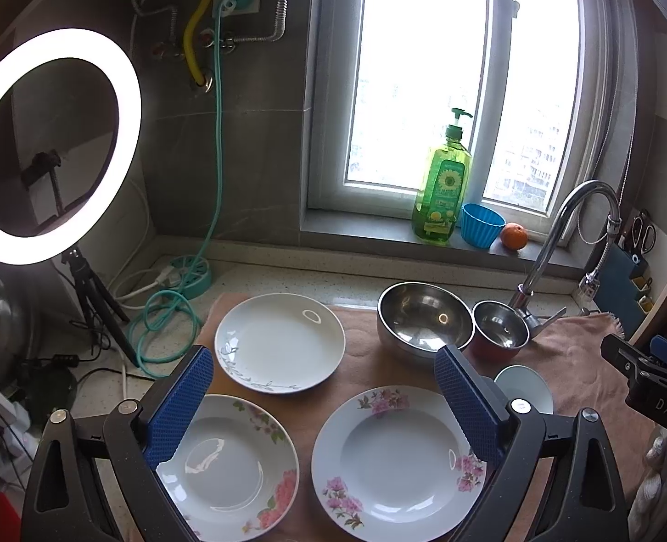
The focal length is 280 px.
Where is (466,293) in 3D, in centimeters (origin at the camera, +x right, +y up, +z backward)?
(30.0, -5.2, -58.7)

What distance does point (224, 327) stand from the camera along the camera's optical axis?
381 millimetres

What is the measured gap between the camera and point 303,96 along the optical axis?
40.8 cm

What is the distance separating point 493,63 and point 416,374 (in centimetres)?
65.0

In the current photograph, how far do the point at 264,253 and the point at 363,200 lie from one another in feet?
0.839

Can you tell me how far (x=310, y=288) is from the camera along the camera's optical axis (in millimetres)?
558

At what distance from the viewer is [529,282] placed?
427 millimetres

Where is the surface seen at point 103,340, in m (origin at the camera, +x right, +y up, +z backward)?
(-0.411, -0.128, -0.372)

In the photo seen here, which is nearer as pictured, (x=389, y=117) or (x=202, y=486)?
(x=202, y=486)

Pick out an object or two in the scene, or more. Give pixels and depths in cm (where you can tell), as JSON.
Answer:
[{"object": "leaf-pattern plate", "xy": [279, 342], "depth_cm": 39.9}, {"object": "orange", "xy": [514, 237], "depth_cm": 57.1}, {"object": "larger pink-flower plate", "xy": [398, 463], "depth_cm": 26.5}, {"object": "ring light", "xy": [49, 146]}]

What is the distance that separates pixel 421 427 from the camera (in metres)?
0.298

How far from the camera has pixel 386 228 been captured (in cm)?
60.8

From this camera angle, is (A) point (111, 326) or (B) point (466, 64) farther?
(B) point (466, 64)

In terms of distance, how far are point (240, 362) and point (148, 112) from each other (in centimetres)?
50.7

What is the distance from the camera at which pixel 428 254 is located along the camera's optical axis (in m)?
0.582

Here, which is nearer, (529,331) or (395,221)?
(529,331)

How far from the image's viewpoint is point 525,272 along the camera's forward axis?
590 mm

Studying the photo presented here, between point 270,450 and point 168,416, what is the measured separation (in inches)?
9.43
